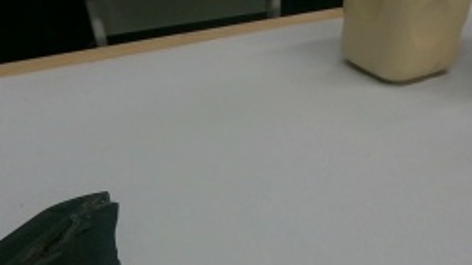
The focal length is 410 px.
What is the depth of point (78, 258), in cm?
7.5
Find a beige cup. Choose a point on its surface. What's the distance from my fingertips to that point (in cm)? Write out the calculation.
Where the fingertips would meet: at (315, 222), depth ≈ 11.4 cm
Beige cup: at (406, 2), depth ≈ 30.1 cm
Forward = object depth - fingertip depth = 30.1 - 11.4 = 18.7 cm
Right of the fingertips ≈ 8.3 cm
Down from the fingertips ≈ -15.0 cm
Straight-line distance = √(forward² + right² + down²) = √(18.7² + 8.3² + (-15.0)²) = 25.4 cm
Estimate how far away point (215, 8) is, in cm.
173.8
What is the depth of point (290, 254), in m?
0.197
